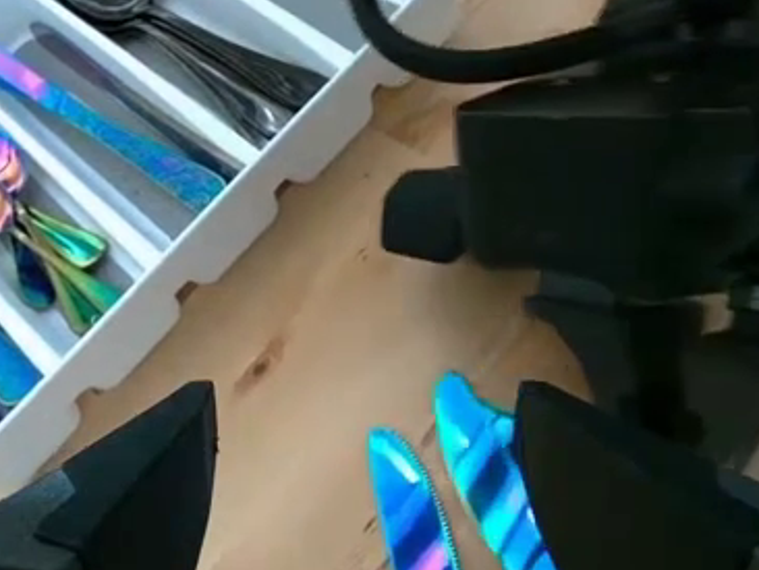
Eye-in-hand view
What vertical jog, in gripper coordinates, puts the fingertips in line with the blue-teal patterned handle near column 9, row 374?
2.7 in down

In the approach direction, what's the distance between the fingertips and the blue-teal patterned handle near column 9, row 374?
6.0 in

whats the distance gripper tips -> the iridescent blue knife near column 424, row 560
4.8 in

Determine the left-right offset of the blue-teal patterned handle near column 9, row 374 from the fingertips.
5.3 in left

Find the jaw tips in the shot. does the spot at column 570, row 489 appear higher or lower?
lower

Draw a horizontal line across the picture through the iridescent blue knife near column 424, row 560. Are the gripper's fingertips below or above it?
above

